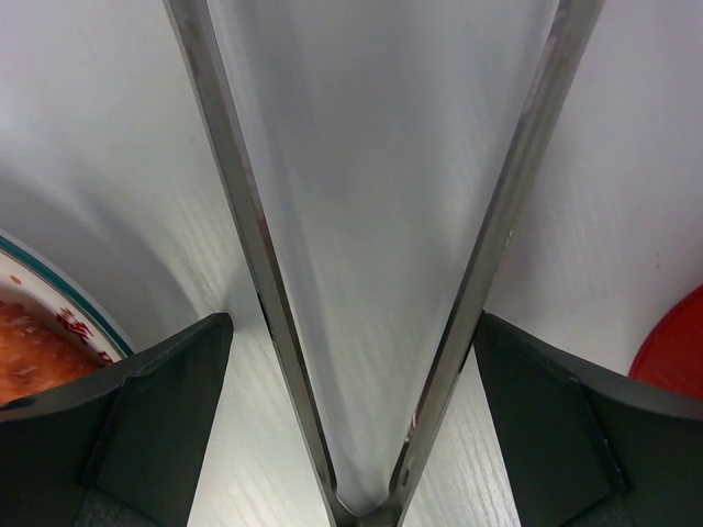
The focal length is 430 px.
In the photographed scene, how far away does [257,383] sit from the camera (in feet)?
0.52

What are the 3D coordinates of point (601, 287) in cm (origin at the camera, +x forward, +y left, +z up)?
(14.5, -8.4, -0.6)

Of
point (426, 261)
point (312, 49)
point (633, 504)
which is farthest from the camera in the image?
point (426, 261)

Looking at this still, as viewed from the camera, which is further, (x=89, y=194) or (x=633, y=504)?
(x=89, y=194)

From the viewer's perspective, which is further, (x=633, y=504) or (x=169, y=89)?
(x=169, y=89)

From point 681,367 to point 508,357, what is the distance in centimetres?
6.8

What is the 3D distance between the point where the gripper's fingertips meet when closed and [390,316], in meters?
0.01

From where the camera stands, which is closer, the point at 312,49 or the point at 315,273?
the point at 312,49

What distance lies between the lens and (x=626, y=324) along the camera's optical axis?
0.493 feet

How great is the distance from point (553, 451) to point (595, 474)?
1.7cm

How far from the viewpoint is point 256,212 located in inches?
5.38

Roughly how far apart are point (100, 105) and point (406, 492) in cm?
17.9

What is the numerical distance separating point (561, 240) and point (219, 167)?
112mm

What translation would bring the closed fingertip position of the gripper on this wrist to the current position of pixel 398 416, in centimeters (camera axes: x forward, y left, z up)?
(1.5, -1.8, -3.7)

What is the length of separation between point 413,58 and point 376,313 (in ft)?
0.26

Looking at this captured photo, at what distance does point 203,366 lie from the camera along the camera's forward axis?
0.12m

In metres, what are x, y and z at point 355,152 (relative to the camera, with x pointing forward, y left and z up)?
(0.130, 0.000, 0.035)

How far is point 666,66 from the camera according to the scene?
121 mm

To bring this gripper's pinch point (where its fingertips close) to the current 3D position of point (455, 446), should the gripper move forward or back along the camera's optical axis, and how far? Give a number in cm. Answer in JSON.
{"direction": "forward", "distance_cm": 2.0}

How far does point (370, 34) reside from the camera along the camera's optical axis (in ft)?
0.39

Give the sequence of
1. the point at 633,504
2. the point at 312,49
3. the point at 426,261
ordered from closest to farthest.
the point at 633,504, the point at 312,49, the point at 426,261

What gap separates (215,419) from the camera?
16.4 centimetres

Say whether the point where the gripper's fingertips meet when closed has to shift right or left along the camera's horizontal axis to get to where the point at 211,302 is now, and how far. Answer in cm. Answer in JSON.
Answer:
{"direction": "left", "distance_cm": 4.8}

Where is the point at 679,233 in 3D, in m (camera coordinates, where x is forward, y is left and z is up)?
(0.139, -0.106, 0.011)

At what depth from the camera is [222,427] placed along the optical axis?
166mm

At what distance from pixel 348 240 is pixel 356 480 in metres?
0.10

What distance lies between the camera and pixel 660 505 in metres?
0.06
